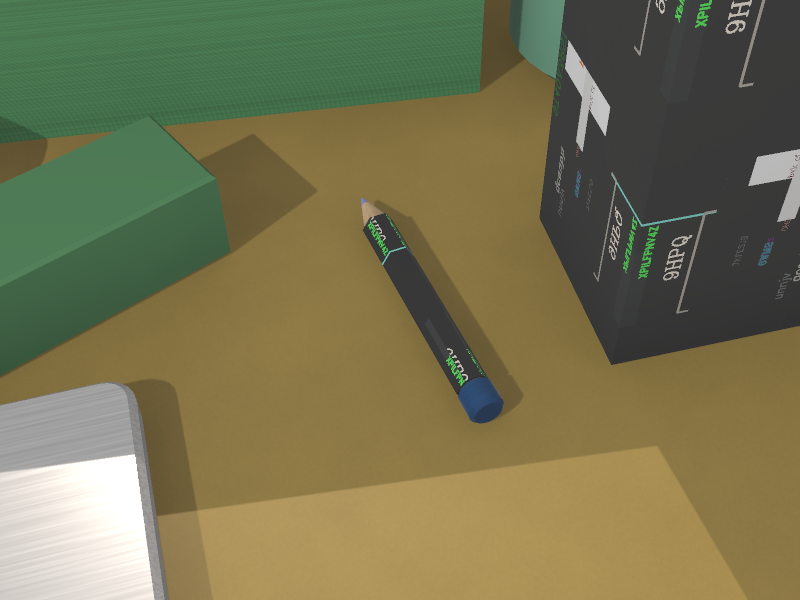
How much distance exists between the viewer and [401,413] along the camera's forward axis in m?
0.287

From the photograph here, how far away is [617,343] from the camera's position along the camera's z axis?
0.948 feet

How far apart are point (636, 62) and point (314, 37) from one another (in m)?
0.144

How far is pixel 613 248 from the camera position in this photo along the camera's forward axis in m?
0.277

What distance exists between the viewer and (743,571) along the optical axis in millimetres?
254

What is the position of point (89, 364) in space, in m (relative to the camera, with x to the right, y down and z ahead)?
(-0.088, 0.018, 0.300)

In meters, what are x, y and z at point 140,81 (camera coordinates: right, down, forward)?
(-0.088, -0.074, 0.356)

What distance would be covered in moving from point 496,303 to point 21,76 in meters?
0.174

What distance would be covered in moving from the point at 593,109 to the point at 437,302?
0.228ft

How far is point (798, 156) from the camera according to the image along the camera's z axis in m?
0.251

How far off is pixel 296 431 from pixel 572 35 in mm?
128

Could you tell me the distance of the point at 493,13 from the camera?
416 mm

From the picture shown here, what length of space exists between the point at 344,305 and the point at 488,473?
0.232 feet

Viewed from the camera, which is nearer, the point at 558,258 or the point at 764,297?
the point at 764,297

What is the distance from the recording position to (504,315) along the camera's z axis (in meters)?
0.310

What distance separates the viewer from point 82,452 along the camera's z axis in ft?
0.870

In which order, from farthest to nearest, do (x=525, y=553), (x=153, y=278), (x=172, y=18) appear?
(x=172, y=18), (x=153, y=278), (x=525, y=553)

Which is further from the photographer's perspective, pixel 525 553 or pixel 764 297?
pixel 764 297

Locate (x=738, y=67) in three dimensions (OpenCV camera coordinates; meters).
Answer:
(0.072, -0.050, 0.226)

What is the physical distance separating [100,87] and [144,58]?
0.019 meters

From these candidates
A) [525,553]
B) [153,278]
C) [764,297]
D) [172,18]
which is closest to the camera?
[525,553]

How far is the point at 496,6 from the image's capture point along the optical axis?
1.375 ft
